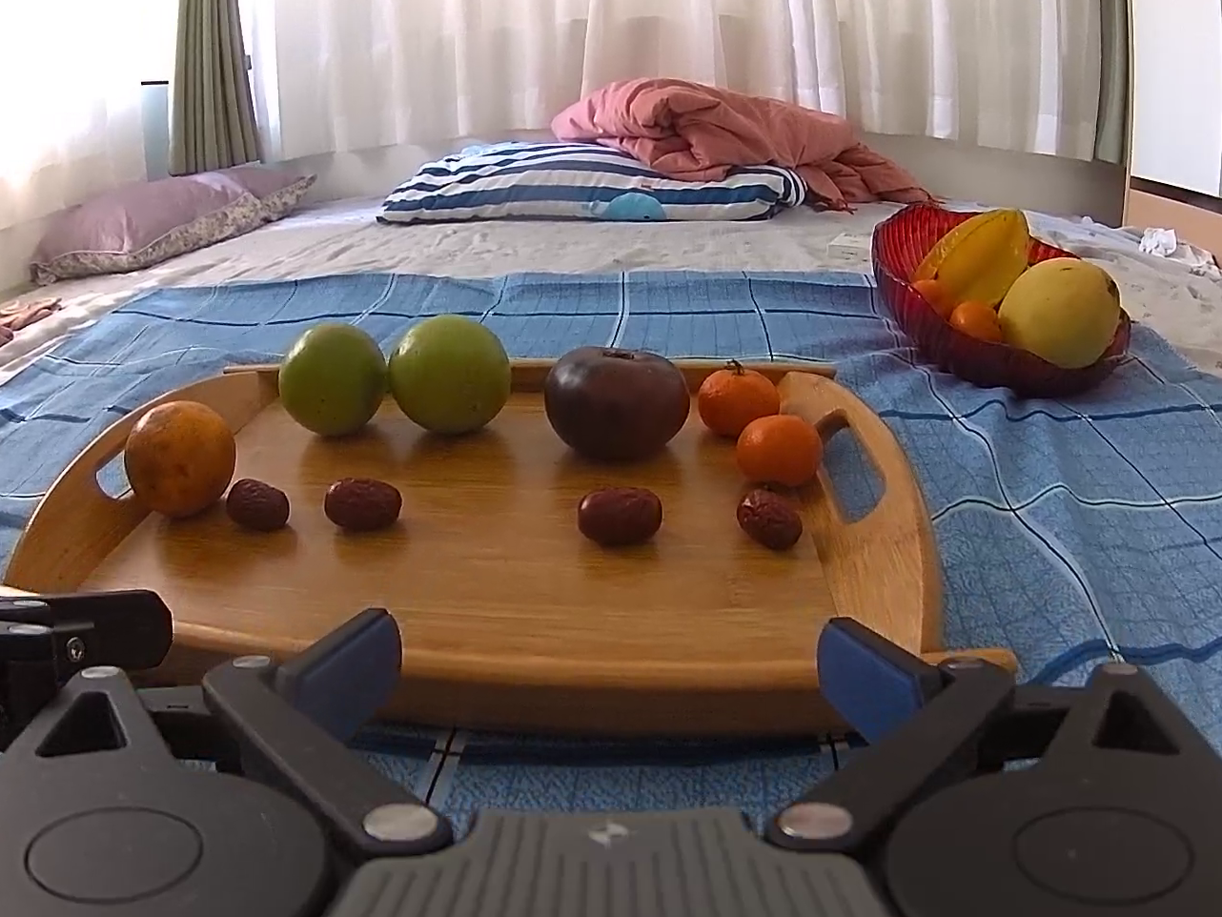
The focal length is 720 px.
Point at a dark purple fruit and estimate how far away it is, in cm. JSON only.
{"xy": [617, 405], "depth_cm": 30.8}
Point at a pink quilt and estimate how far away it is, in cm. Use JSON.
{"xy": [685, 130], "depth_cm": 106.1}
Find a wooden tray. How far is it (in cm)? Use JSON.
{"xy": [526, 624], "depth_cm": 22.8}
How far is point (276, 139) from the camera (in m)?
1.581
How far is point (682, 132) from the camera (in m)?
1.069
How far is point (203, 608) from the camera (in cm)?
22.8
